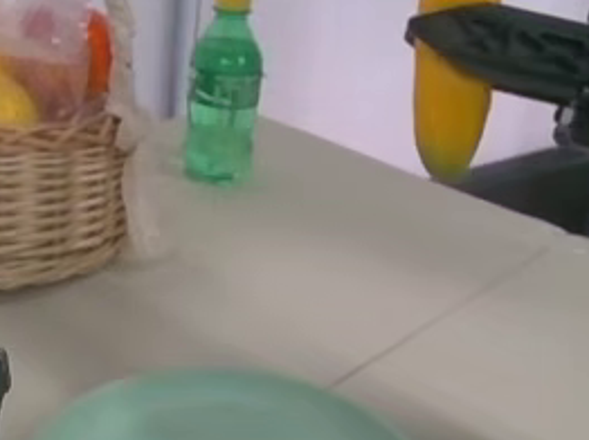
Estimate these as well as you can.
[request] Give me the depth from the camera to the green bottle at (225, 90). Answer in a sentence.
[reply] The green bottle at (225, 90) lies at roughly 721 mm from the camera.
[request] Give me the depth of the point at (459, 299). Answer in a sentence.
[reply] The point at (459, 299) lies at roughly 623 mm from the camera.
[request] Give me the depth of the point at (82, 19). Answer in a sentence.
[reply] The point at (82, 19) lies at roughly 528 mm from the camera.
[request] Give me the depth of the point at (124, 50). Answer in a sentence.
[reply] The point at (124, 50) lies at roughly 552 mm from the camera.
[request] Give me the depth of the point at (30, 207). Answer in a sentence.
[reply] The point at (30, 207) lies at roughly 520 mm from the camera.
